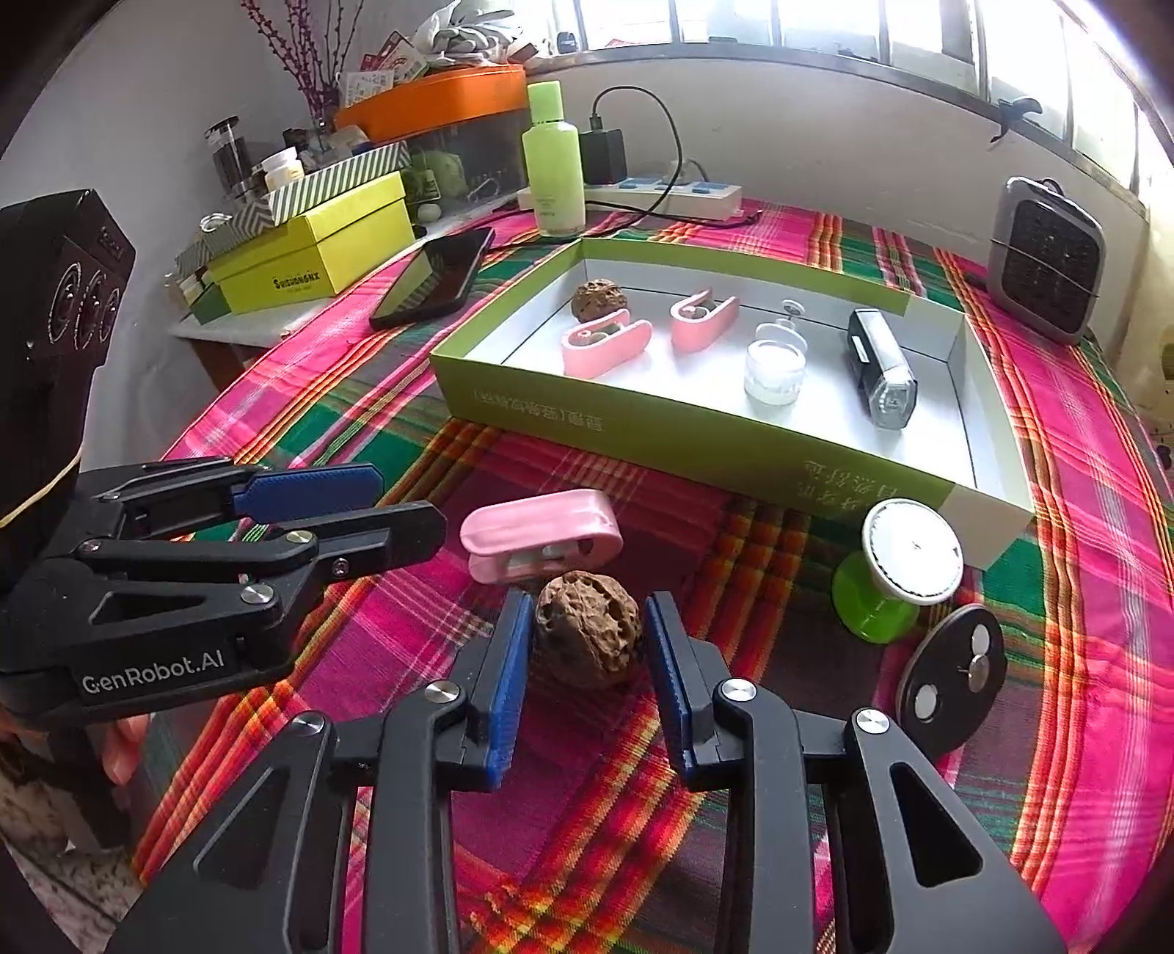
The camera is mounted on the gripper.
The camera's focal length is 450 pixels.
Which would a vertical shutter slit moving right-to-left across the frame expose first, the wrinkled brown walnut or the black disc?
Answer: The black disc.
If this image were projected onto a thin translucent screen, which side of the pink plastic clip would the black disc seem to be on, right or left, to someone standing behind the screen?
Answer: Left.
